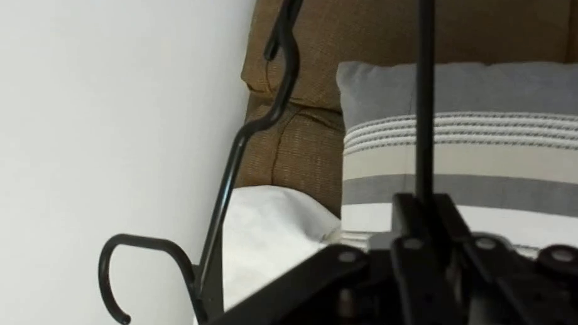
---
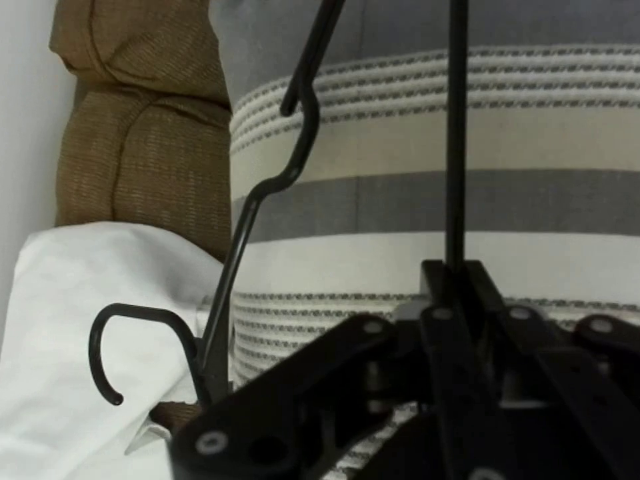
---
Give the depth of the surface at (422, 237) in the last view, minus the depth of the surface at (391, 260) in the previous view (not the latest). 5.0 centimetres
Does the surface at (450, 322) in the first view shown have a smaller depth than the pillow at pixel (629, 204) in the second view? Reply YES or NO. YES
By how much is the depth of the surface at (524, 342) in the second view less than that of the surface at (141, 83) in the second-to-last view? 49.1 centimetres
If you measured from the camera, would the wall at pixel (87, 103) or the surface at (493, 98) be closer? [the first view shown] the surface at (493, 98)
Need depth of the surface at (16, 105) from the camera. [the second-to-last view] ~53.5 centimetres
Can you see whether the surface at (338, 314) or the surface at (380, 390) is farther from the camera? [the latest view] the surface at (338, 314)
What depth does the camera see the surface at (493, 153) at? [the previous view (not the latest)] ~30.8 centimetres
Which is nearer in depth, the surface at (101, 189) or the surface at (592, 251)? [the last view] the surface at (592, 251)
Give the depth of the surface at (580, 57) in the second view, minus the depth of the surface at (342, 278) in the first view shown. 5.4 centimetres
